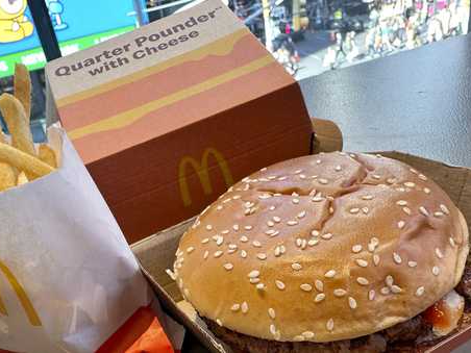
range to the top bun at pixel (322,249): 21.0 cm.
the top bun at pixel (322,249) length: 11.1 cm.
